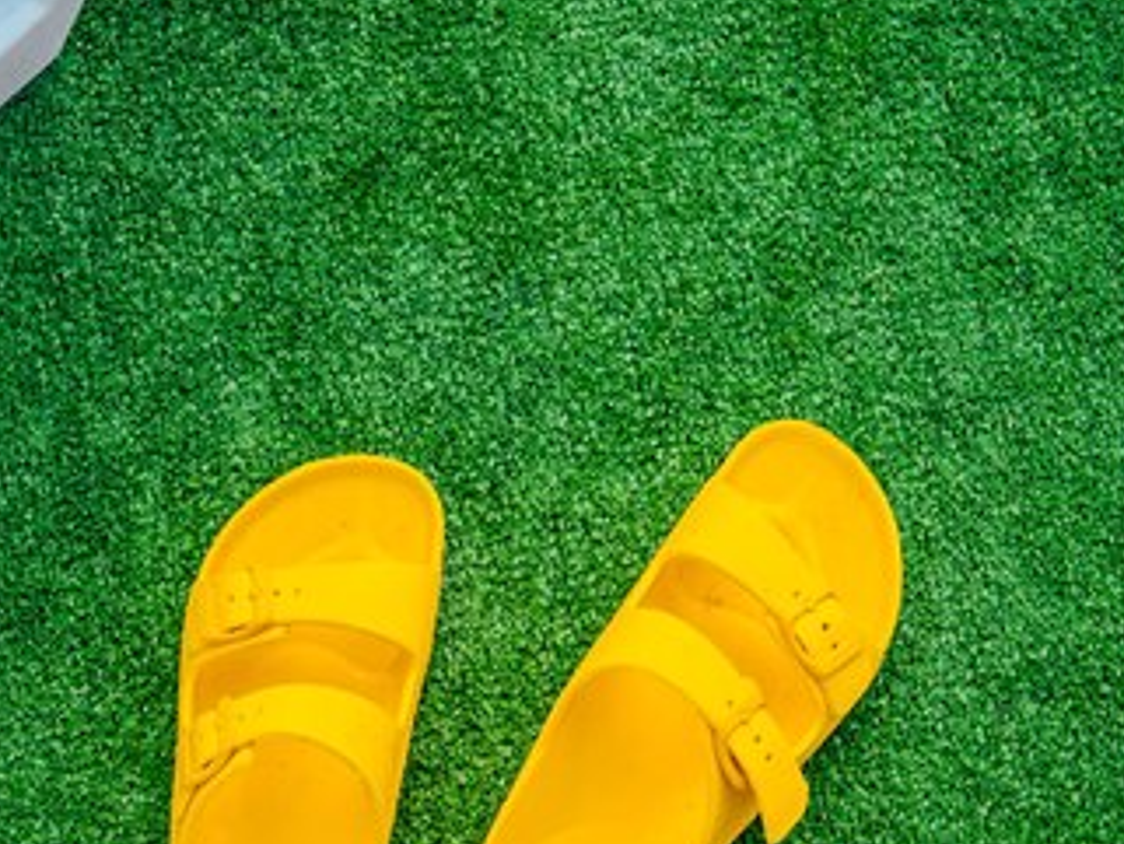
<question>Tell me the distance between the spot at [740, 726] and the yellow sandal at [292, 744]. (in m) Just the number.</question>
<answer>0.2</answer>
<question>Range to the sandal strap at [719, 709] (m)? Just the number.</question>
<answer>1.4</answer>
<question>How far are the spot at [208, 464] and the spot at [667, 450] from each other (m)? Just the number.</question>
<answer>0.2</answer>
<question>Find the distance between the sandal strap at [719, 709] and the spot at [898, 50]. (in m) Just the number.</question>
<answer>0.3</answer>
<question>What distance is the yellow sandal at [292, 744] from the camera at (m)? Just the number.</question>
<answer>1.4</answer>
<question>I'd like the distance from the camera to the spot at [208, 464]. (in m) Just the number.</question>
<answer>1.4</answer>
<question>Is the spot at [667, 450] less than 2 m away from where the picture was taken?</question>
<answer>Yes.</answer>
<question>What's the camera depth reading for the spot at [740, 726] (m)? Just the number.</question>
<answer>1.4</answer>
